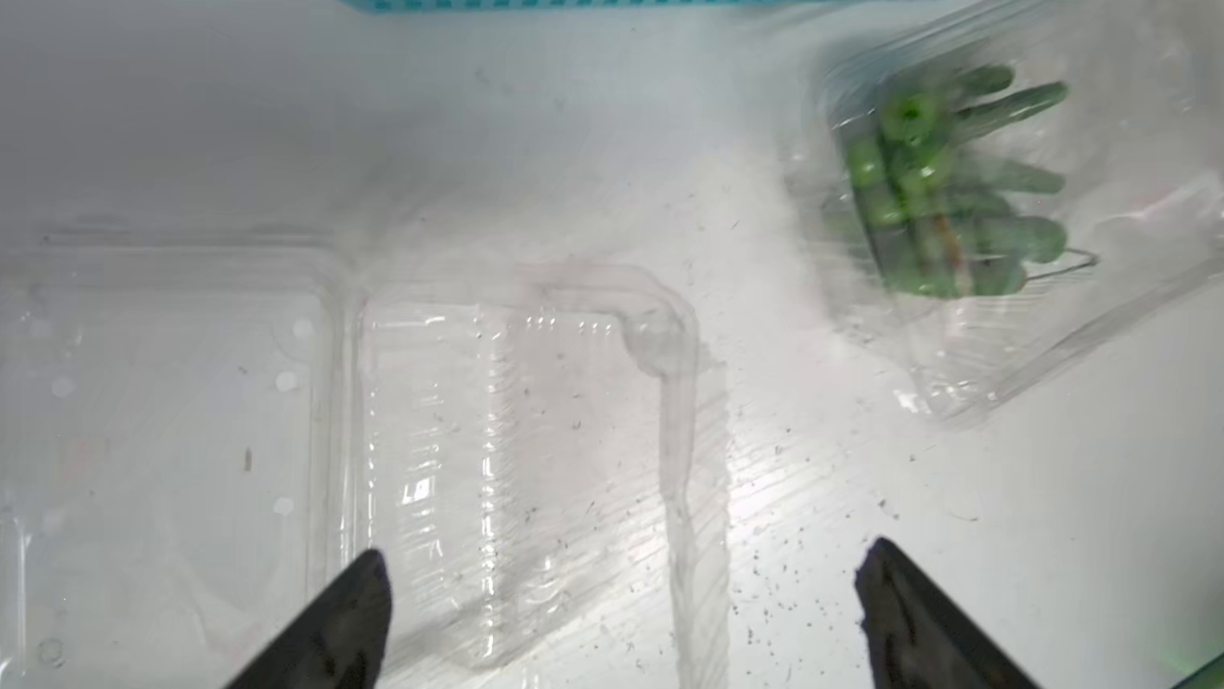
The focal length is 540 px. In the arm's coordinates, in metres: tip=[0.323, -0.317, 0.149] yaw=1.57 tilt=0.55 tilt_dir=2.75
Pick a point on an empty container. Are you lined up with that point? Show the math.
Empty container: pixel (514, 463)
Going straight down, the gripper lands at: (544, 411)
Error right in the image ≈ -0.013 m
Error up in the image ≈ -0.020 m
Image right, in the arm's axes = (cos(yaw), sin(yaw)) = (cos(1.57), sin(1.57)) = (0.001, 1.000)
Image up, in the arm's axes = (-sin(yaw), cos(yaw)) = (-1.000, 0.001)
Move = error right × image right + error up × image up = -0.013 × (0.001, 1.000) + (-0.020) × (-1.000, 0.001) = (0.020, -0.013) m
Target = tip + move = (0.323, -0.317) + (0.020, -0.013) = (0.343, -0.330) m
Length of the move = √(0.020² + (-0.013)²) = 0.024 m
Lined up (within 0.02 m)? 0.024 ≥ 0.02, so no
